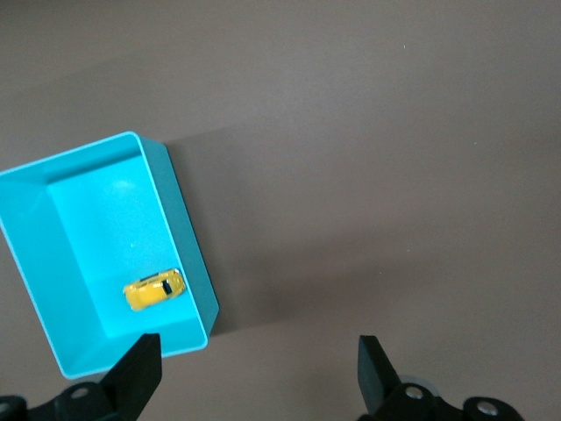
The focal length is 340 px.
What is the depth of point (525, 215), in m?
0.518
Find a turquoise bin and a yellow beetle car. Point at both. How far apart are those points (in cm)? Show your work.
Turquoise bin: at (94, 218), depth ≈ 56.9 cm
Yellow beetle car: at (160, 287), depth ≈ 54.2 cm
Difference in the image plane ≈ 16.4 cm
Depth difference = 56.9 - 54.2 = 2.7 cm
Distance = √(difference in the image plane² + depth difference²) = √(16.4² + 2.7²) = 16.6 cm
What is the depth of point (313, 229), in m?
0.546
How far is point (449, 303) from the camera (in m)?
0.552
